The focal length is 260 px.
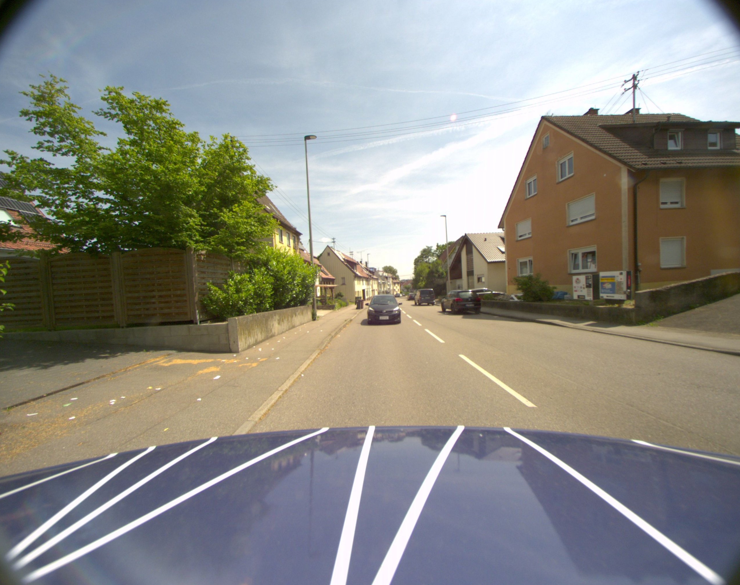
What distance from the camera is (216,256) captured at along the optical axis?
23.7 ft

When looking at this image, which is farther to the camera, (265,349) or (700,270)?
(700,270)

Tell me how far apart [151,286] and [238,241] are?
8.81ft

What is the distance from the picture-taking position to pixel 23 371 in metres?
5.19

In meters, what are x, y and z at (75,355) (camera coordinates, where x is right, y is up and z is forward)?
(-6.98, -1.50, 6.32)

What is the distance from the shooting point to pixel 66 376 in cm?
504

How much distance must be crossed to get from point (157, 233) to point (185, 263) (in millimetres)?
906

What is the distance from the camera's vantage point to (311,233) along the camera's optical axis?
47.5 ft

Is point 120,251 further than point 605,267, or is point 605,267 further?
point 605,267

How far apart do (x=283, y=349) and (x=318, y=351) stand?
1103 millimetres

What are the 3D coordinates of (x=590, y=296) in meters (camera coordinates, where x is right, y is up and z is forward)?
(8.92, -0.17, 10.51)

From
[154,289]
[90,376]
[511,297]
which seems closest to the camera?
[90,376]

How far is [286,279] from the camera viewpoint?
397 inches

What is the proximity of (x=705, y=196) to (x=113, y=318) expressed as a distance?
23834 millimetres

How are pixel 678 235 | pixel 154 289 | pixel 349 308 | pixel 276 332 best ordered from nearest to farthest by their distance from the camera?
pixel 154 289
pixel 276 332
pixel 678 235
pixel 349 308

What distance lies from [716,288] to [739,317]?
208 cm

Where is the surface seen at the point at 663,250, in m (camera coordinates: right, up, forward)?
(14.07, 1.99, 12.43)

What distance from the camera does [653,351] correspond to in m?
6.42

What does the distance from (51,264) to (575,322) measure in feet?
56.9

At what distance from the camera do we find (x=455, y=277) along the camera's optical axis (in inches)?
1595

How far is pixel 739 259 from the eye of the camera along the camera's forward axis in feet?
41.1

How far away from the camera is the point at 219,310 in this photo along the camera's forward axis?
24.4 feet

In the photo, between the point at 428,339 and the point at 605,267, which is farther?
the point at 605,267
